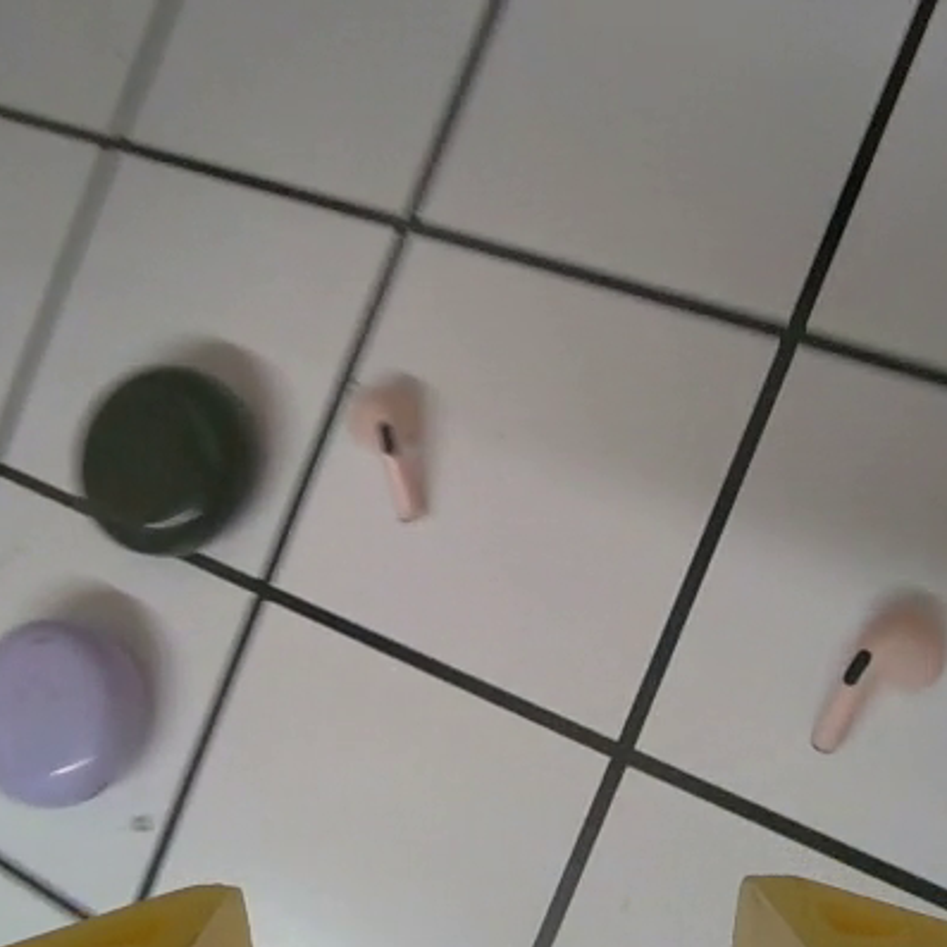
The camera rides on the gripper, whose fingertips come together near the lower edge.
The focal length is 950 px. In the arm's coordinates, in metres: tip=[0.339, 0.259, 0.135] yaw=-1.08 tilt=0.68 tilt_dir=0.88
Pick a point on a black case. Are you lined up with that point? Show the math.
Black case: at (161, 459)
Spot straight below the gripper: (653, 818)
Error right in the image ~ -0.115 m
Error up in the image ~ 0.090 m
Image right, in the arm's axes = (cos(yaw), sin(yaw)) = (cos(-1.08), sin(-1.08)) = (0.471, -0.882)
Image up, in the arm's axes = (-sin(yaw), cos(yaw)) = (0.882, 0.471)
Move = error right * image right + error up * image up = -0.115 * (0.471, -0.882) + 0.090 * (0.882, 0.471) = (0.025, 0.144) m
Goal = tip + move = (0.339, 0.259) + (0.025, 0.144) = (0.364, 0.403) m
Distance to move = sqrt(0.025**2 + 0.144**2) = 0.146 m
Lined up (within 0.02 m)? 0.146 >= 0.02, so no
